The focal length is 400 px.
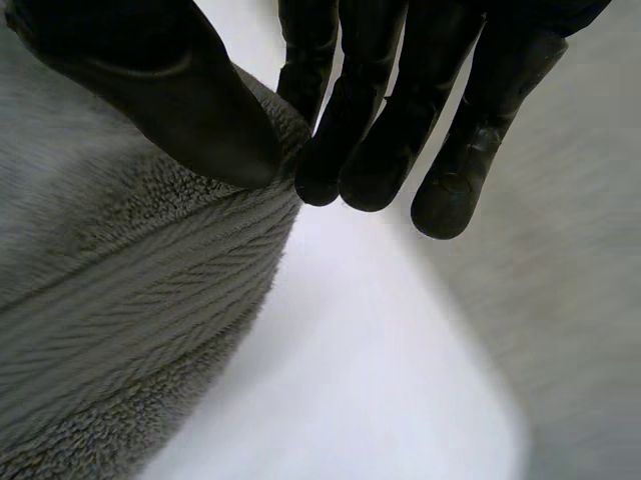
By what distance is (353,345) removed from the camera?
43.3 cm

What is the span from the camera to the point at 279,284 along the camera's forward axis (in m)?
0.406

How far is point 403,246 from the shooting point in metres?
0.640

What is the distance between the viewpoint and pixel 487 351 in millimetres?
601

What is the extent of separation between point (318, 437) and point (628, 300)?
42.9 centimetres

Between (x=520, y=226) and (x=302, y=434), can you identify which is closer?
(x=302, y=434)

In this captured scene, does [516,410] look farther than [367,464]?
Yes

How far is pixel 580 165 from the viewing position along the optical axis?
0.492 metres

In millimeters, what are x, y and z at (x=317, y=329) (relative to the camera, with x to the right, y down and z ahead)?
(1, 96, 407)

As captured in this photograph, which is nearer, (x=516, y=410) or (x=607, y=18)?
(x=607, y=18)

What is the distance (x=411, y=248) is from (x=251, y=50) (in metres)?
0.414

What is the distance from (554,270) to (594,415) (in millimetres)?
208

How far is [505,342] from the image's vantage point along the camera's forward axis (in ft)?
1.914

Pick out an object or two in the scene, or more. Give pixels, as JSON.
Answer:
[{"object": "towel", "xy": [131, 301]}]

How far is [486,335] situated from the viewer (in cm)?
59.7

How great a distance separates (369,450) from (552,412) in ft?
1.161

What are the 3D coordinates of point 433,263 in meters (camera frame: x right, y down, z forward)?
(0.183, 0.042, 0.621)

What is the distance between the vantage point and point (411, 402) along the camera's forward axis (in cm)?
45.6
